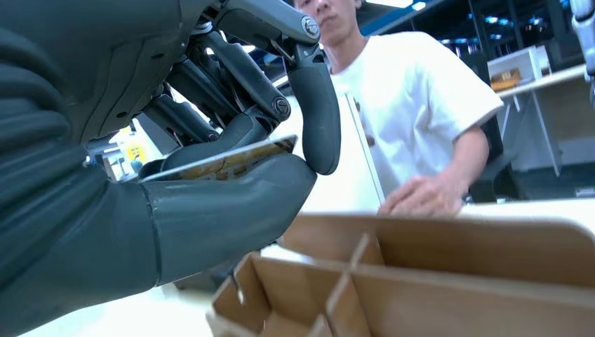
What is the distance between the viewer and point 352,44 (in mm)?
758

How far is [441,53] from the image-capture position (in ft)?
2.234

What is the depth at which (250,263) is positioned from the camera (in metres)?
0.228

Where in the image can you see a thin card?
[232, 160]
